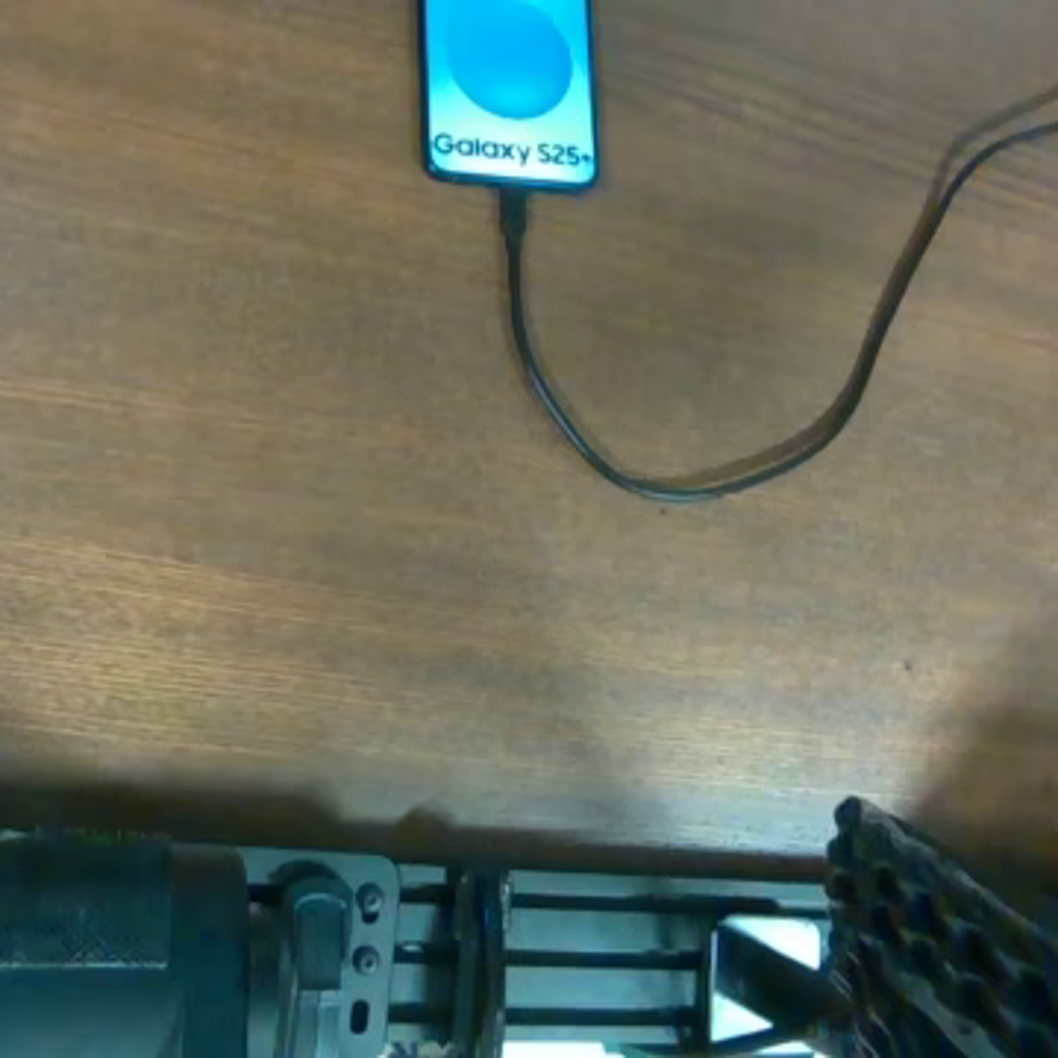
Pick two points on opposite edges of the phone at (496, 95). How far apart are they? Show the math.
Actual size ≈ 7.5 cm
Opposite edges: (424, 95), (595, 95)
Size in pixels = 595 − 424 = 171 px
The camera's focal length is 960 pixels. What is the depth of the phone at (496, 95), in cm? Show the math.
Depth = focal length × actual size / size in pixels = 960 × 7.5 / 171 = 42.1 cm
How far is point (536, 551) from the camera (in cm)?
38.3
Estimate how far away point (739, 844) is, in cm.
39.0
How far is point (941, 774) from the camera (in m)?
0.419
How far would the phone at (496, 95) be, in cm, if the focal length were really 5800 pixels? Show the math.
Depth = focal length × actual size / size in pixels = 5800 × 7.5 / 171 = 254.4 cm
